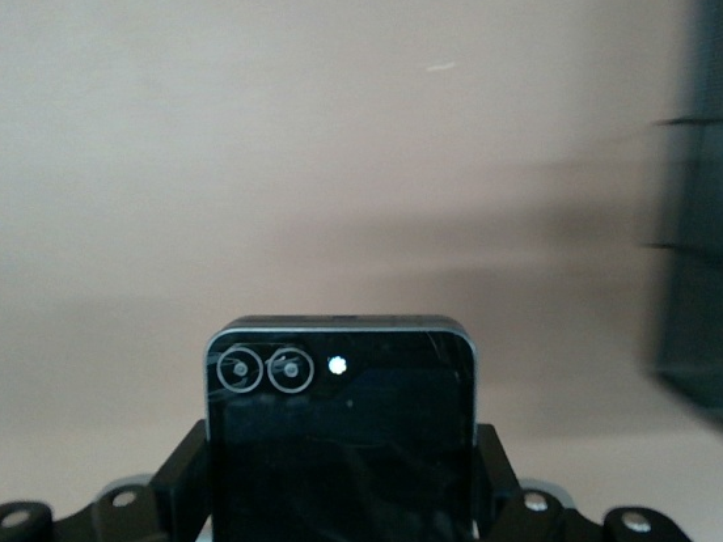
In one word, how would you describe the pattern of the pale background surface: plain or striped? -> Plain
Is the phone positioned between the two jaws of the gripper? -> Yes, it is.
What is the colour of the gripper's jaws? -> Black
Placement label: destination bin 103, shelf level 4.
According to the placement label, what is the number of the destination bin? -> Bin 103
For the spot at x=341, y=453 and the spot at pixel x=125, y=59, which is farther from the camera? -> the spot at pixel x=125, y=59
